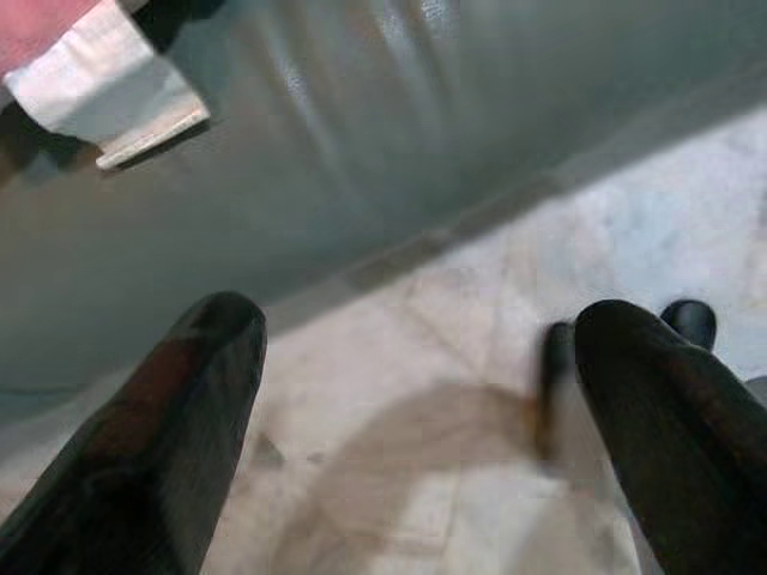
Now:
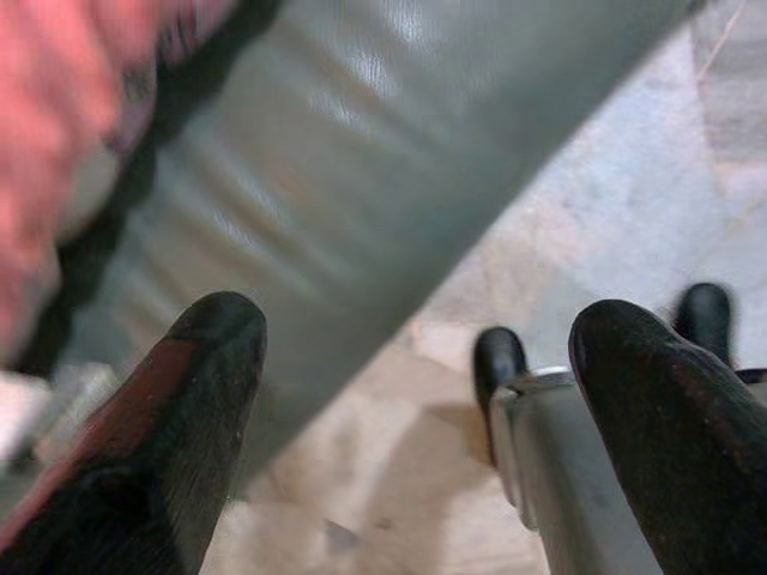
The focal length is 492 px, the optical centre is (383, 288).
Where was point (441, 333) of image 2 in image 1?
[442, 299]
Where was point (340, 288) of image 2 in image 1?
[436, 147]
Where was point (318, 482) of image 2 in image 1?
[265, 394]
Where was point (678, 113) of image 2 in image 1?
[745, 178]
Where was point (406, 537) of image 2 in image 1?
[329, 478]
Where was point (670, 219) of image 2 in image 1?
[696, 274]
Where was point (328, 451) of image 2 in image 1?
[288, 368]
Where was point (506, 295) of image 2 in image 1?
[516, 285]
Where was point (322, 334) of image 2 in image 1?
[395, 190]
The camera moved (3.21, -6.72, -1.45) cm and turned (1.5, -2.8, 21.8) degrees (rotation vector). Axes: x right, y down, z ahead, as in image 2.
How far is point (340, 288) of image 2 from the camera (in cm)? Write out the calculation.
Match in image 1: (436, 147)
Lens distortion: small
Without the rotation = (436, 147) rotated by (-1.5, 2.8, -21.8) degrees = (406, 146)
Shift in y = 146 − 288 = -142 px
Pixels from centre = 146 − 288 = -142 px
Depth = (focal length × move down − pixels from centre × move ahead) / shift = (492 × (-6.72) − (-142) × (-1.45)) / (-142) = (-3306.24 − 205.9) / (-142) = -3512.14 / (-142) = 24.7 cm
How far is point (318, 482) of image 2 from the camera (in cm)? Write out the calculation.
Match in image 1: (265, 394)
Lens distortion: small
Without the rotation = (265, 394) rotated by (-1.5, 2.8, -21.8) degrees = (339, 438)
Shift in y = 438 − 482 = -44 px
Pixels from centre = 438 − 288 = 150 px
Depth = (focal length × move down − pixels from centre × move ahead) / shift = (492 × (-6.72) − 150 × (-1.45)) / (-44) = (-3306.24 − (-217.5)) / (-44) = -3088.74 / (-44) = 70.2 cm
